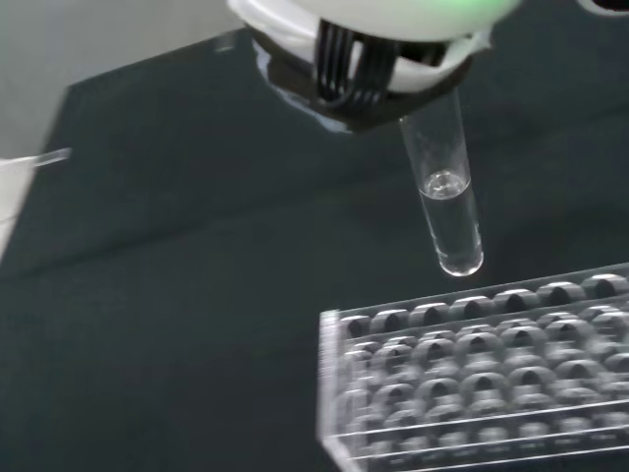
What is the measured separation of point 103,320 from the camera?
53.0cm

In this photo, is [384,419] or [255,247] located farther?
[255,247]

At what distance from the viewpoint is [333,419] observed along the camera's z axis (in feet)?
1.103

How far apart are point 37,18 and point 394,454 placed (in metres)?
0.904

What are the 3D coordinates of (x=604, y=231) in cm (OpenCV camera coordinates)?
(20.6, -0.4, 43.3)

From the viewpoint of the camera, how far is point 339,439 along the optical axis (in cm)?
34.2

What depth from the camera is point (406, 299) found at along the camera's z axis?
44.8 centimetres

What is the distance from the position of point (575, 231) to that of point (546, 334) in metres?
0.094

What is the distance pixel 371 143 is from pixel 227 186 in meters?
0.147

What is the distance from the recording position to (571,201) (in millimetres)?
457

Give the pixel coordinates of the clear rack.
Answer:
[481,379]

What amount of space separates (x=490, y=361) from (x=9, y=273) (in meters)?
0.478

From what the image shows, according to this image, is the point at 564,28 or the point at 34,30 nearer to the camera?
the point at 564,28

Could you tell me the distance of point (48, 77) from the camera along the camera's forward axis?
108.1 cm

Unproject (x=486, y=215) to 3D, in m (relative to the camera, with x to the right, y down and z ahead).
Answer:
(0.132, -0.017, 0.473)

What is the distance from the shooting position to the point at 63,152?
721 mm

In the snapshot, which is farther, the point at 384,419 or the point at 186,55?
the point at 186,55

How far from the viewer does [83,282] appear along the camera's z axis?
56.8 cm
